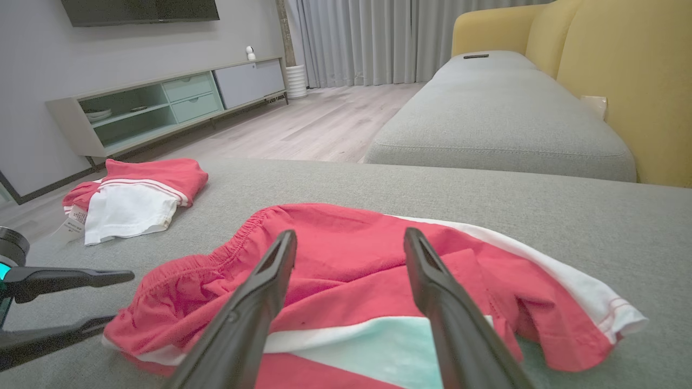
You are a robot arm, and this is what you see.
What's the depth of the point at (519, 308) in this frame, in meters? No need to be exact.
0.16
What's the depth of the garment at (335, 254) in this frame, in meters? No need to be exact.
0.21
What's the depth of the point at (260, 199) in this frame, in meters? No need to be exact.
0.37
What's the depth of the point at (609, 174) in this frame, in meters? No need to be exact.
0.49
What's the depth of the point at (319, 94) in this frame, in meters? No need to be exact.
3.53
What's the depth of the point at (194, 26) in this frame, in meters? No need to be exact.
2.34
